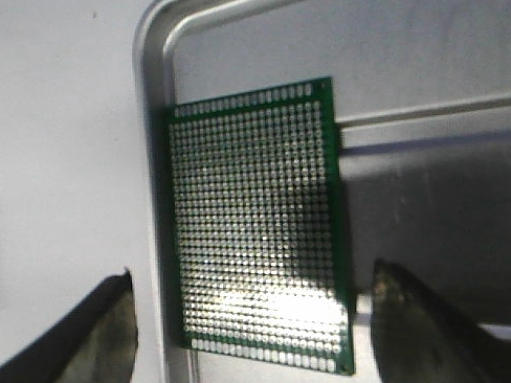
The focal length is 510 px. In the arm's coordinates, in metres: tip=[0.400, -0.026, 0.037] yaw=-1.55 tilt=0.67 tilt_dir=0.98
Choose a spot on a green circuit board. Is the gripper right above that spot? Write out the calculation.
Green circuit board: pixel (259, 226)
Going straight down, the gripper lands at: (316, 282)
Error right in the picture ≈ -0.019 m
Error up in the picture ≈ 0.014 m
Picture right, in the arm's axes = (cos(yaw), sin(yaw)) = (cos(-1.55), sin(-1.55)) = (0.021, -1.000)
Picture up, in the arm's axes = (-sin(yaw), cos(yaw)) = (1.000, 0.021)
Move = error right × picture right + error up × picture up = -0.019 × (0.021, -1.000) + 0.014 × (1.000, 0.021) = (0.014, 0.019) m
New position = tip + move = (0.400, -0.026) + (0.014, 0.019) = (0.414, -0.007) m
Distance to move = √(0.014² + 0.019²) = 0.024 m
Lined up (within 0.02 m)? 0.024 ≥ 0.02, so no
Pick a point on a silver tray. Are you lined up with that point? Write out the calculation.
Silver tray: pixel (442, 31)
Going straight down, the gripper lands at: (316, 282)
Error right in the picture ≈ 0.034 m
Error up in the picture ≈ 0.063 m
Picture right, in the arm's axes = (cos(yaw), sin(yaw)) = (cos(-1.55), sin(-1.55)) = (0.021, -1.000)
Picture up, in the arm's axes = (-sin(yaw), cos(yaw)) = (1.000, 0.021)
Move = error right × picture right + error up × picture up = 0.034 × (0.021, -1.000) + 0.063 × (1.000, 0.021) = (0.064, -0.033) m
New position = tip + move = (0.400, -0.026) + (0.064, -0.033) = (0.464, -0.059) m
Distance to move = √(0.064² + (-0.033)²) = 0.072 m
Lined up (within 0.02 m)? 0.072 ≥ 0.02, so no
